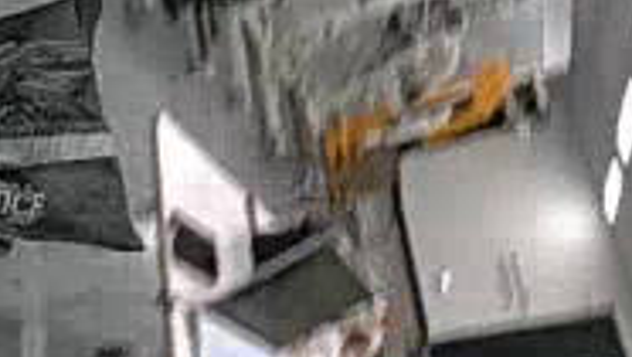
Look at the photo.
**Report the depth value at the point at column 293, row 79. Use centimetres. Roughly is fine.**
550

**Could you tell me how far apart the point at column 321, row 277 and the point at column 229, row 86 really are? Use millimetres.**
3044

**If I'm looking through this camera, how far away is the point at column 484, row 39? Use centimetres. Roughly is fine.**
635

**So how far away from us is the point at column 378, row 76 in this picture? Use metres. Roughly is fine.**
5.53

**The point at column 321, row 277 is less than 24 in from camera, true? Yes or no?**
no

